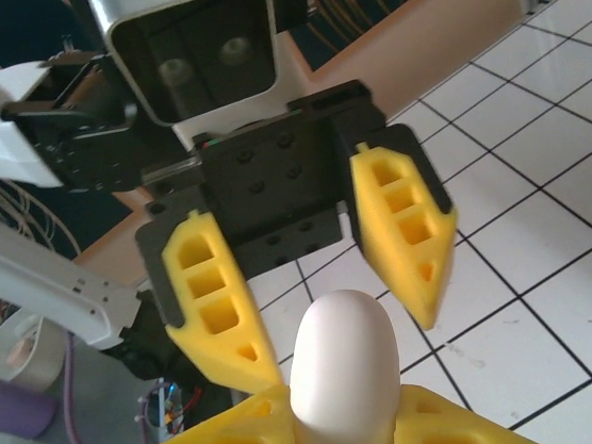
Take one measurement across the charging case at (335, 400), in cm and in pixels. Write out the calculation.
Real size ≈ 2.0 cm
Endpoints: (291, 400), (398, 400)
Size in the image = 398 - 291 = 107 px
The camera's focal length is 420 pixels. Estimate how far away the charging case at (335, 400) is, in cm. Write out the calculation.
Distance = focal length × real size / size in the image = 420 × 2.0 / 107 = 7.9 cm
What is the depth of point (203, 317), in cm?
12.9
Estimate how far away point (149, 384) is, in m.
0.623
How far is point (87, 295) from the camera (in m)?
0.443
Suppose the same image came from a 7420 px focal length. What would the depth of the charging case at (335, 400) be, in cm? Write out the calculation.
Distance = focal length × real size / size in the image = 7420 × 2.0 / 107 = 138.7 cm
